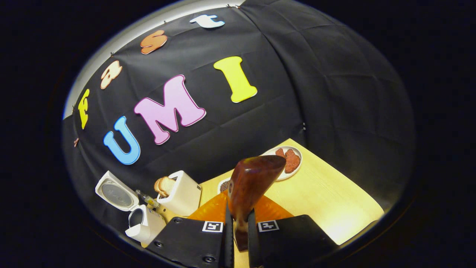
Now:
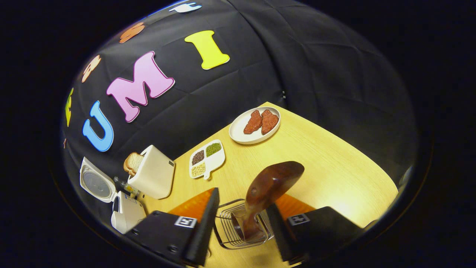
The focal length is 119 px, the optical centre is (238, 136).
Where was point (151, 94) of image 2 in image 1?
[183, 122]
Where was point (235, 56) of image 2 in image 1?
[262, 88]
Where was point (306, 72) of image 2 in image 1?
[326, 106]
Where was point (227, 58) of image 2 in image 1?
[255, 91]
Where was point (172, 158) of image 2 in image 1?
[199, 183]
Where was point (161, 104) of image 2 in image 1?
[191, 132]
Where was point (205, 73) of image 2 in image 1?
[234, 105]
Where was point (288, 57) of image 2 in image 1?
[311, 90]
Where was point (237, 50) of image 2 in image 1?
[263, 81]
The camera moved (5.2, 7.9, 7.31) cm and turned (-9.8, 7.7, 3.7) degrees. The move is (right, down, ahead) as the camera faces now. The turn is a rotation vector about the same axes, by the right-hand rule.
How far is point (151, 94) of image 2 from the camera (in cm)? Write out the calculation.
In image 1: (183, 122)
Lens distortion: too large to triangulate
Estimated depth ~ 45.1 cm
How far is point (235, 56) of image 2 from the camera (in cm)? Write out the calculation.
In image 1: (262, 88)
Lens distortion: too large to triangulate
Estimated depth ~ 54.1 cm
